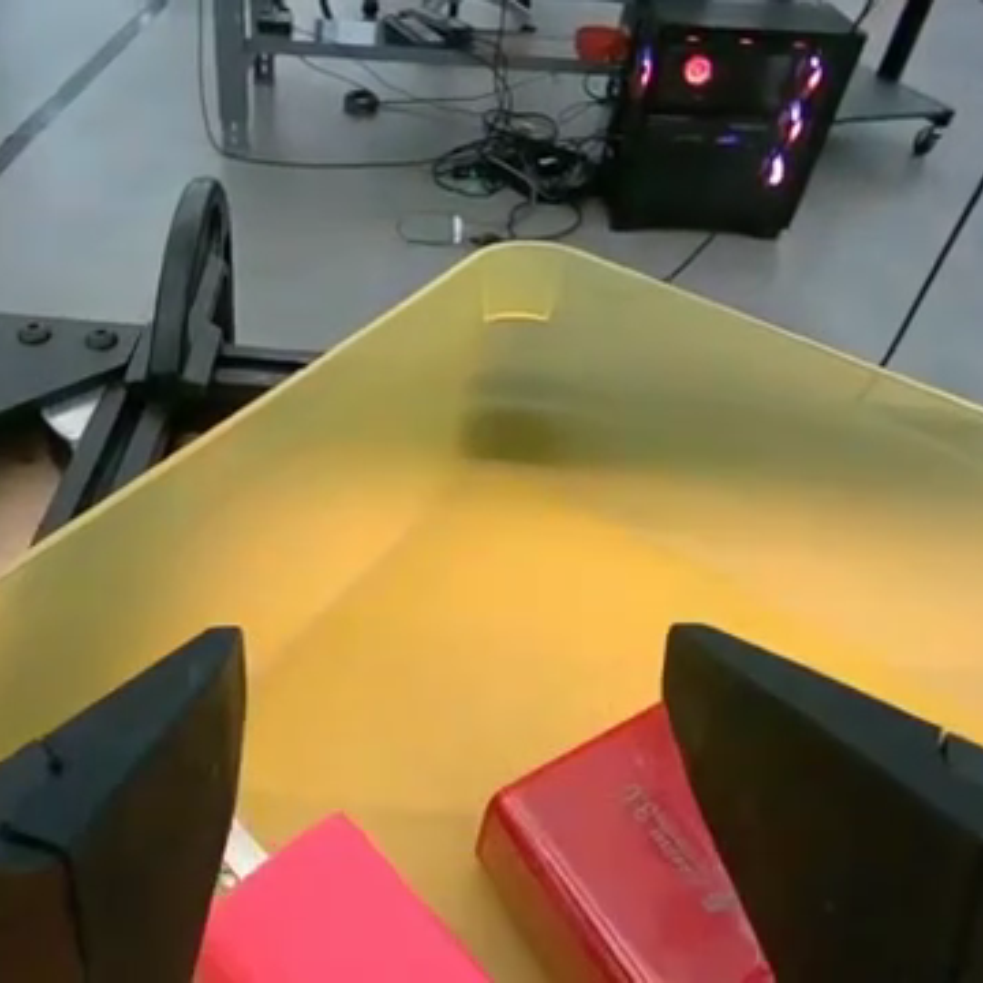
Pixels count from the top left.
Prompt: A bar sliding in from the right side of the image would reach which one last, the paler block seen at (329, 916) or the brick seen at (623, 853)?
Response: the paler block

Prompt: To get the paler block seen at (329, 916) sliding away from the brick seen at (623, 853), which side of it do I hit, right or left, camera view?
Response: right

